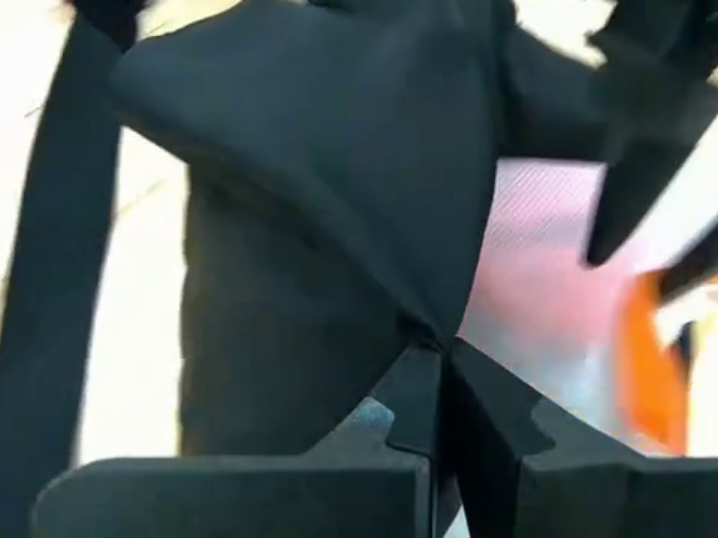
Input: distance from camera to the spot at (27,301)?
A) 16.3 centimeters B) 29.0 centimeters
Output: B) 29.0 centimeters
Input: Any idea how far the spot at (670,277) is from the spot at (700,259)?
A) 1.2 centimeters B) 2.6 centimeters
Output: A) 1.2 centimeters
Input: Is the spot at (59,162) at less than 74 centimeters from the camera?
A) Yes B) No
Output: A) Yes
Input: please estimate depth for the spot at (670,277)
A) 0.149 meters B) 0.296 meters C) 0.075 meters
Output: A) 0.149 meters
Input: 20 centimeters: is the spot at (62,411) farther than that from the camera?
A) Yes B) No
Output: A) Yes
